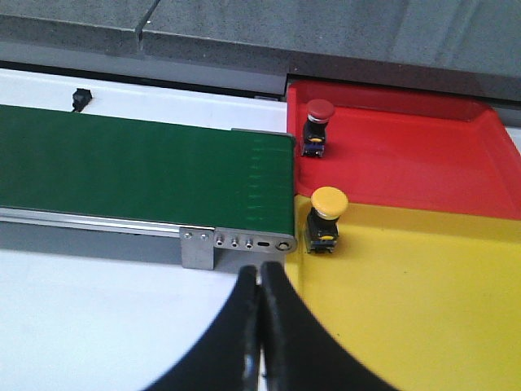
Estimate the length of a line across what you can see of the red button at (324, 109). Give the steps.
Actual span ~ 3.4 cm
Opposite edges: (308, 109), (334, 109)
Apparent span = 334 - 308 = 26 px
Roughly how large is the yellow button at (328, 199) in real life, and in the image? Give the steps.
Actual span ~ 3.6 cm
Opposite edges: (317, 188), (341, 213)
Apparent span = sqrt((341 - 317)**2 + (213 - 188)**2) = 35 px
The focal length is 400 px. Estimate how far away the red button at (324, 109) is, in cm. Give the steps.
Depth = focal length * actual span / apparent span = 400 * 3.4 / 26 = 52.3 cm
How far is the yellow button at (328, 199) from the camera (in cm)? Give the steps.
Depth = focal length * actual span / apparent span = 400 * 3.6 / 35 = 41.1 cm
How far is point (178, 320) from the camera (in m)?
0.389
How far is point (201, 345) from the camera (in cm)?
7.4
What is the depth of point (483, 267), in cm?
45.7
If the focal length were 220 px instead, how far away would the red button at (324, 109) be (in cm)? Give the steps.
Depth = focal length * actual span / apparent span = 220 * 3.4 / 26 = 28.8 cm
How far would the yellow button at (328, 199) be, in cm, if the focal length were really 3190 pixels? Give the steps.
Depth = focal length * actual span / apparent span = 3190 * 3.6 / 35 = 328.1 cm
